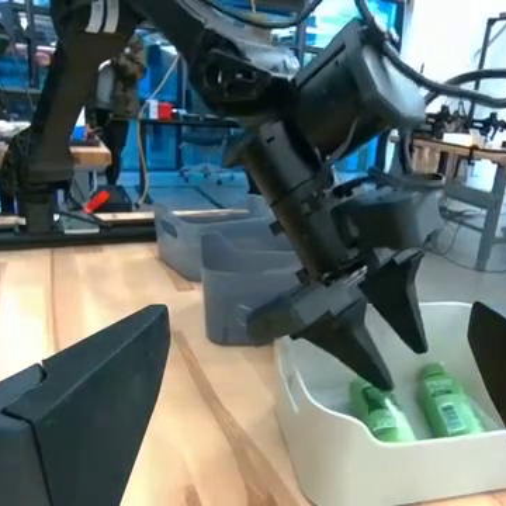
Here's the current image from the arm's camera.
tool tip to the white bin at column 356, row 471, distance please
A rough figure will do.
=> ~8 inches
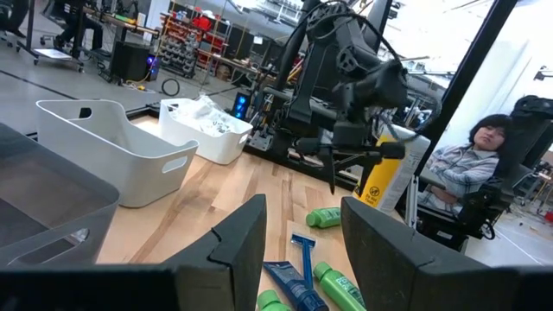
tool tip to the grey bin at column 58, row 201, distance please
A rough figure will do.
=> ~12 inches
